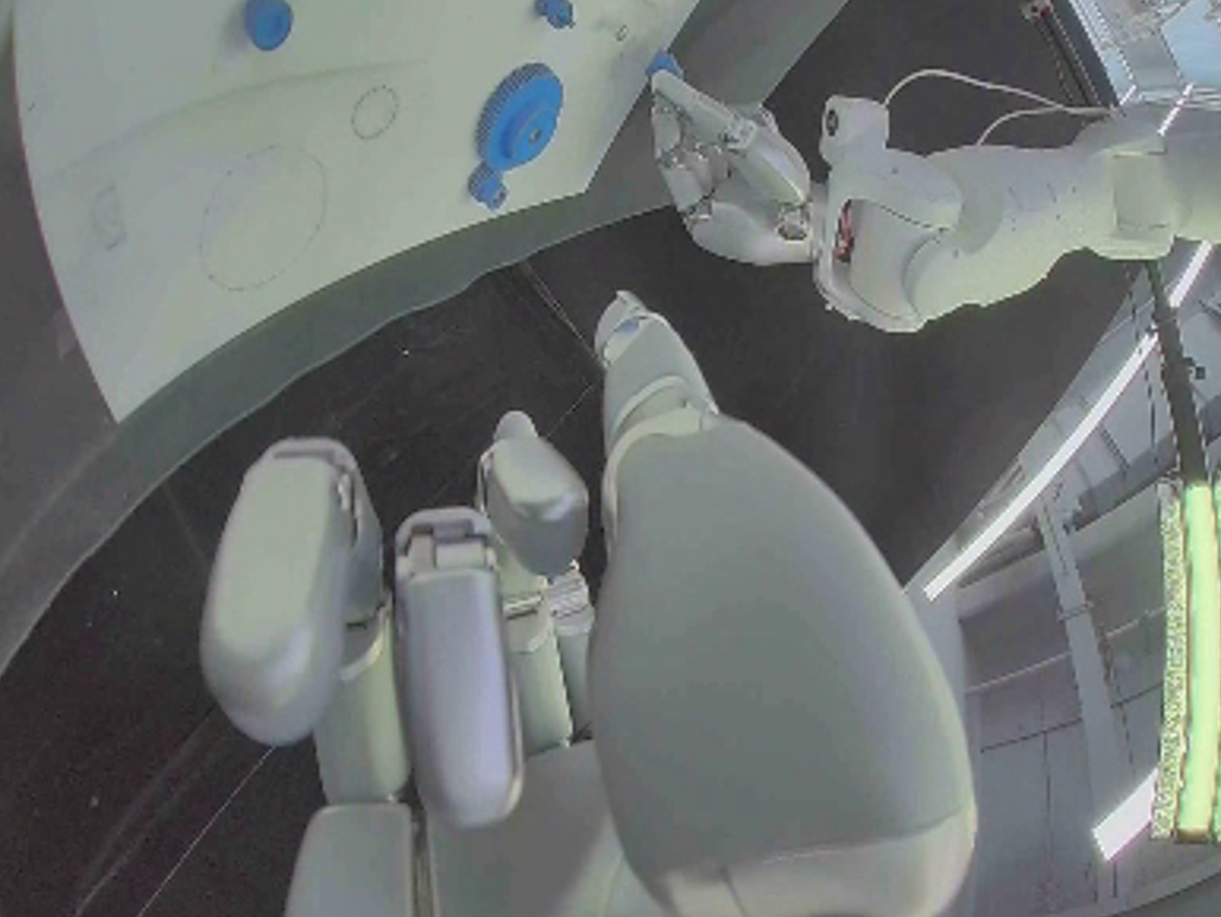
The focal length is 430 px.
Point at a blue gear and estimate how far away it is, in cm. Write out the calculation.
Position in the image: (520, 118)
Edges: (495, 169), (545, 67)
Span in the image = √((545 − 495)² + (169 − 67)²) = 114 px
Physical span ≈ 5.9 cm
Distance from the camera = focal length × physical span ÷ span in the image = 430 × 5.9 ÷ 114 = 22.3 cm
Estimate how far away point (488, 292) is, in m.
0.827
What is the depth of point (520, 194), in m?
0.308
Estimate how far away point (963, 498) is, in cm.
105.3
